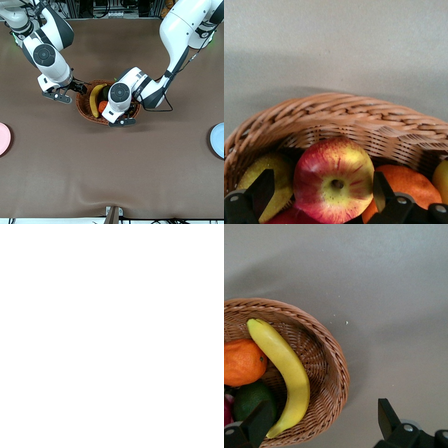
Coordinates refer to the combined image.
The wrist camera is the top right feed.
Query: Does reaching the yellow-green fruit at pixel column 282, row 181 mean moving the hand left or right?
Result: left
